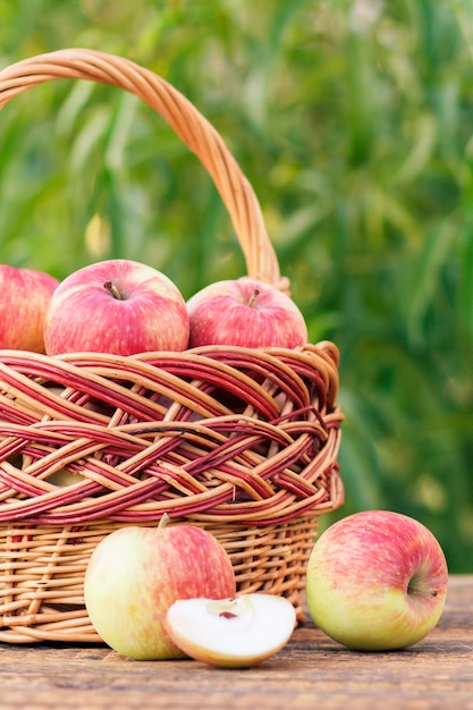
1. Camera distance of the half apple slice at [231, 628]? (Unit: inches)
~29.4 inches
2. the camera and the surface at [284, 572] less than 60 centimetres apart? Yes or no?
No
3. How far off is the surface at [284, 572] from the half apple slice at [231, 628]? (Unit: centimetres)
~11.0 centimetres
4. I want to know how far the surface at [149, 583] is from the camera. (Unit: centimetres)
~75.6 centimetres
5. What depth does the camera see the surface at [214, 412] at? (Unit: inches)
~31.9 inches
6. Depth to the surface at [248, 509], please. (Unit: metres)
~0.815 metres
